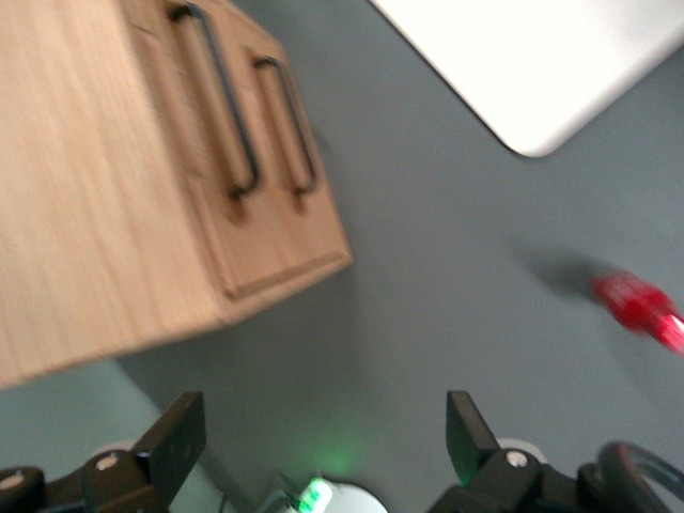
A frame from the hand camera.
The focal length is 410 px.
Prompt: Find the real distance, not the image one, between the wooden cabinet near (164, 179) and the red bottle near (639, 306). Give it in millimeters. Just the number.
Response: 464

